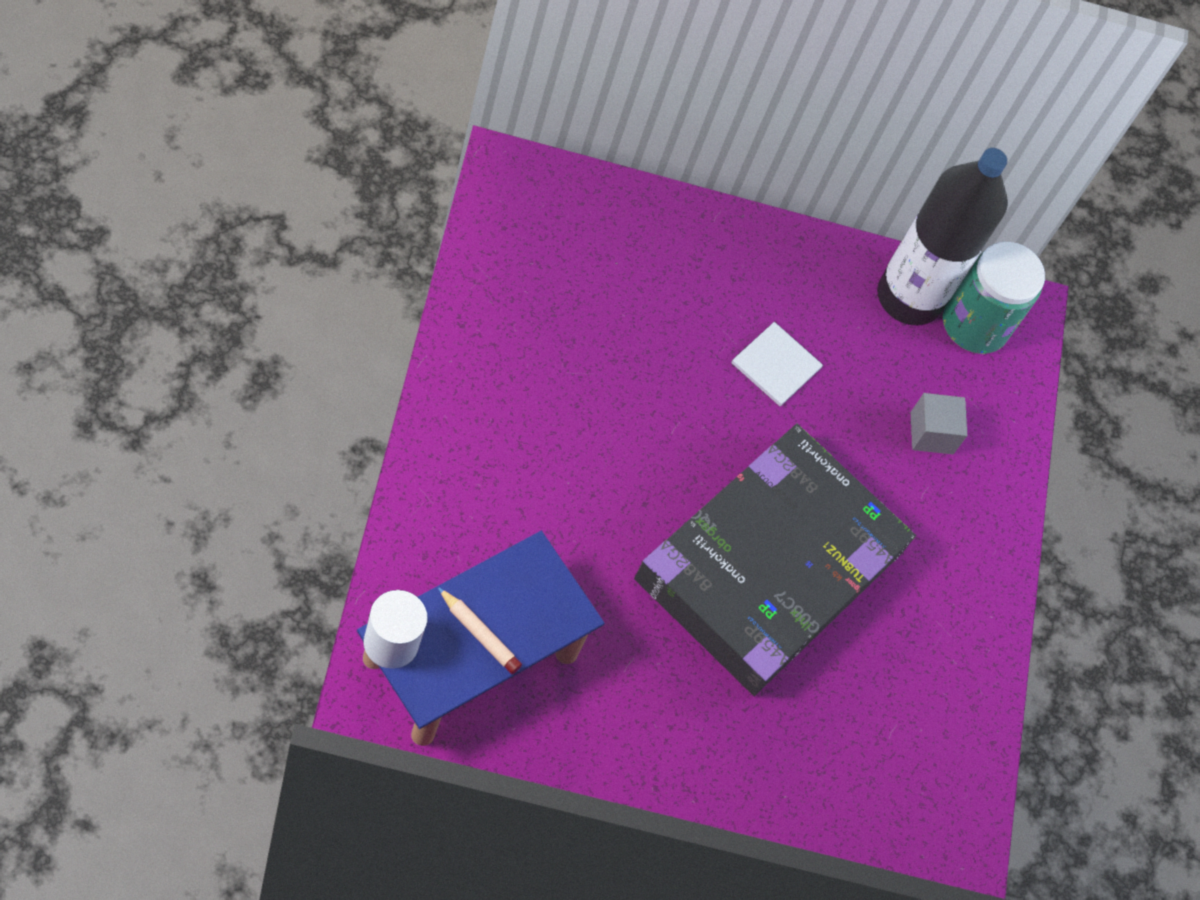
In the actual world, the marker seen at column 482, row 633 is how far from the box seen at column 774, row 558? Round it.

around 0.4 m

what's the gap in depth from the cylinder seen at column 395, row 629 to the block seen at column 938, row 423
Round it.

around 0.4 m

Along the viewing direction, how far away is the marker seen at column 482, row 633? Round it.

around 2.4 m

